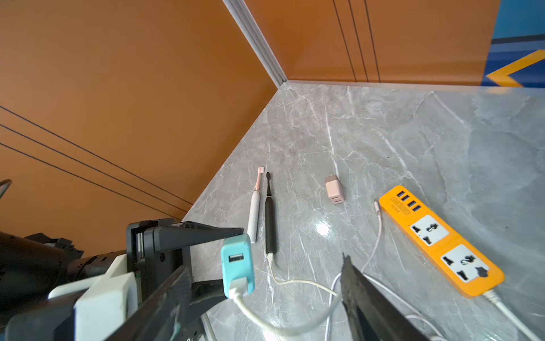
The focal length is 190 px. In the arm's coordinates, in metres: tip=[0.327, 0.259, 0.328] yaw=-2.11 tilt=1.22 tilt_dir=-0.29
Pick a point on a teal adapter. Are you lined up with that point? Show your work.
Teal adapter: pixel (237, 264)
Going straight down, the gripper lands at: (376, 316)
Error right in the picture ~ -0.058 m
Error up in the picture ~ 0.020 m
Picture right, in the arm's axes = (cos(yaw), sin(yaw)) = (cos(-2.11), sin(-2.11)) = (-0.513, -0.858)
Picture up, in the arm's axes = (-sin(yaw), cos(yaw)) = (0.858, -0.513)
Move = error right * picture right + error up * picture up = -0.058 * (-0.513, -0.858) + 0.020 * (0.858, -0.513) = (0.047, 0.040) m
Goal = tip + move = (0.327, 0.259) + (0.047, 0.040) = (0.374, 0.299) m
Length of the move = sqrt(0.047**2 + 0.040**2) = 0.062 m
Lined up (within 0.02 m)? 0.062 >= 0.02, so no
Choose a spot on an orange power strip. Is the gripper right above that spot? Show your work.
Orange power strip: pixel (470, 271)
Going straight down, the gripper lands at: (376, 316)
Error right in the picture ~ 0.130 m
Error up in the picture ~ 0.039 m
Picture right, in the arm's axes = (cos(yaw), sin(yaw)) = (cos(-2.11), sin(-2.11)) = (-0.513, -0.858)
Picture up, in the arm's axes = (-sin(yaw), cos(yaw)) = (0.858, -0.513)
Move = error right * picture right + error up * picture up = 0.130 * (-0.513, -0.858) + 0.039 * (0.858, -0.513) = (-0.033, -0.132) m
Goal = tip + move = (0.327, 0.259) + (-0.033, -0.132) = (0.294, 0.127) m
Length of the move = sqrt((-0.033)**2 + (-0.132)**2) = 0.136 m
Lined up (within 0.02 m)? 0.136 >= 0.02, so no
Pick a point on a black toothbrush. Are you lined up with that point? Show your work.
Black toothbrush: pixel (269, 204)
Going straight down, the gripper lands at: (376, 316)
Error right in the picture ~ -0.184 m
Error up in the picture ~ 0.226 m
Picture right, in the arm's axes = (cos(yaw), sin(yaw)) = (cos(-2.11), sin(-2.11)) = (-0.513, -0.858)
Picture up, in the arm's axes = (-sin(yaw), cos(yaw)) = (0.858, -0.513)
Move = error right * picture right + error up * picture up = -0.184 * (-0.513, -0.858) + 0.226 * (0.858, -0.513) = (0.288, 0.042) m
Goal = tip + move = (0.327, 0.259) + (0.288, 0.042) = (0.615, 0.301) m
Length of the move = sqrt(0.288**2 + 0.042**2) = 0.291 m
Lined up (within 0.02 m)? 0.291 >= 0.02, so no
